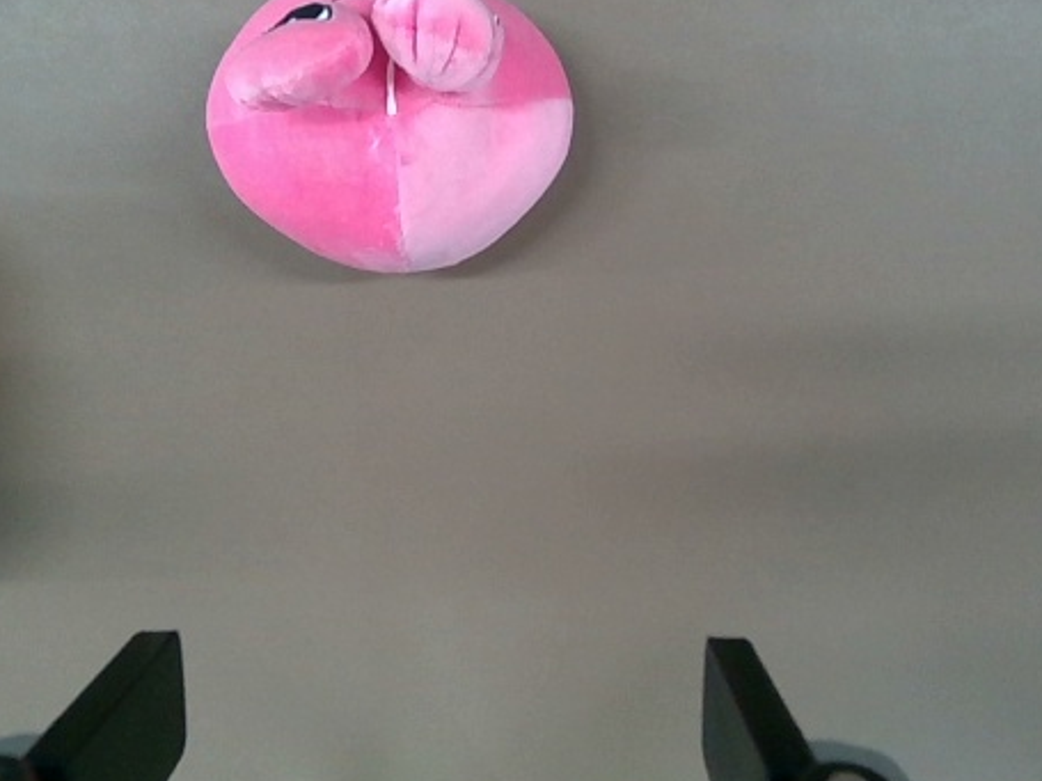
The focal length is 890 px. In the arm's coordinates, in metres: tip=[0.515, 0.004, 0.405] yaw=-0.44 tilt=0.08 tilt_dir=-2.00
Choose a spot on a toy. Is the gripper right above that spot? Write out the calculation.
Toy: at (395, 122)
Where the gripper would land: (487, 306)
Offset right in the picture ≈ -0.036 m
Offset up in the picture ≈ 0.108 m
Picture right, in the arm's axes = (cos(yaw), sin(yaw)) = (cos(-0.44), sin(-0.44)) = (0.905, -0.426)
Picture up, in the arm's axes = (-sin(yaw), cos(yaw)) = (0.426, 0.905)
Move = offset right × picture right + offset up × picture up = -0.036 × (0.905, -0.426) + 0.108 × (0.426, 0.905) = (0.013, 0.113) m
Target = tip + move = (0.515, 0.004) + (0.013, 0.113) = (0.528, 0.117) m
Distance to move = √(0.013² + 0.113²) = 0.114 m
Lined up (within 0.02 m)? 0.114 ≥ 0.02, so no
